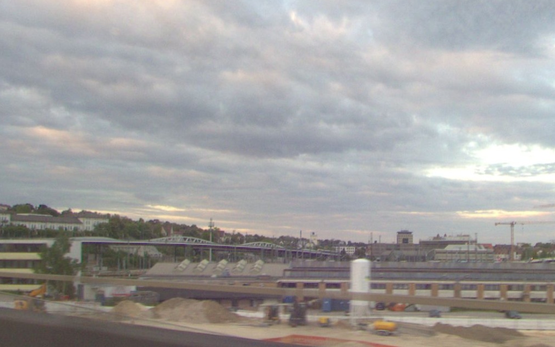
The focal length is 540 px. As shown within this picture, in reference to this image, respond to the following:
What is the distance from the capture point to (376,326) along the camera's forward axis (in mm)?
65408

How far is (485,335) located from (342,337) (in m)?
21.6

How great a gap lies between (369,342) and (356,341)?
1.43 meters

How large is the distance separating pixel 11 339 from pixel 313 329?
67.6 m

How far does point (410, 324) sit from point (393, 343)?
13177 millimetres

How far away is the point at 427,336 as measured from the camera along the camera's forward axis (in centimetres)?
6409

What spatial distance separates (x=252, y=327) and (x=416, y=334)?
21.5 meters

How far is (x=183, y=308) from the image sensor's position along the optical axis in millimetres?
77774

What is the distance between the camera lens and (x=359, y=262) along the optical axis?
241ft

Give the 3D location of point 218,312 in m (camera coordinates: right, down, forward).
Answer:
(-8.27, 19.18, 77.10)

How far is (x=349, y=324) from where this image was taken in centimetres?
7167

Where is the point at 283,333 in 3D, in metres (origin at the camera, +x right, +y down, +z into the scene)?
(0.81, 18.88, 65.14)

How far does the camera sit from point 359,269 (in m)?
73.2

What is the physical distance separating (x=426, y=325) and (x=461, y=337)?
639 cm

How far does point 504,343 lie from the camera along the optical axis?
68460 millimetres

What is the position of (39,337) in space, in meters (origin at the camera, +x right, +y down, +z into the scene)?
(-2.08, 1.40, 4.87)

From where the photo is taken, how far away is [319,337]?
57503mm

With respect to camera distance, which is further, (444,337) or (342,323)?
(342,323)

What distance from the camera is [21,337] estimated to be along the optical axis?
5024mm
